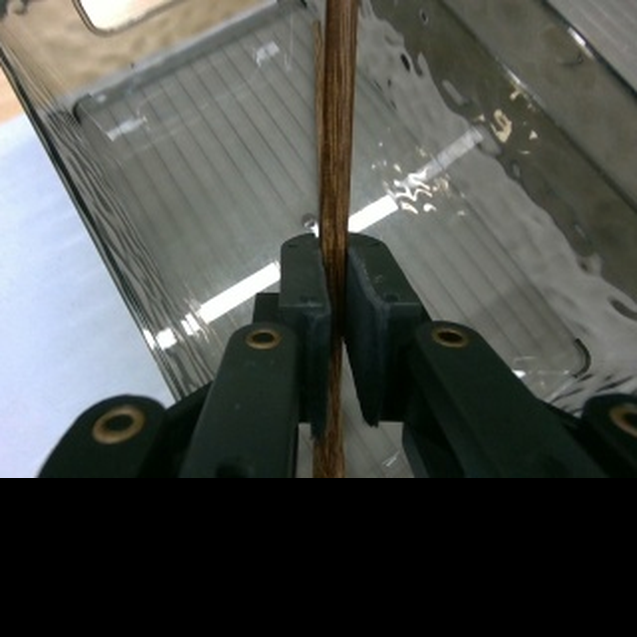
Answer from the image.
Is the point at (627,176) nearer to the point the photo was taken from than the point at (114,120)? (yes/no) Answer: yes
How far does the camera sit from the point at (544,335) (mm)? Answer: 207 mm
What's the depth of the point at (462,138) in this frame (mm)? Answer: 204 mm
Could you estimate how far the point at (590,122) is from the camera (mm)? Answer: 177 mm
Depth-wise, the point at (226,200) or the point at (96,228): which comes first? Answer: the point at (96,228)
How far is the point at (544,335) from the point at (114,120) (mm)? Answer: 243 mm
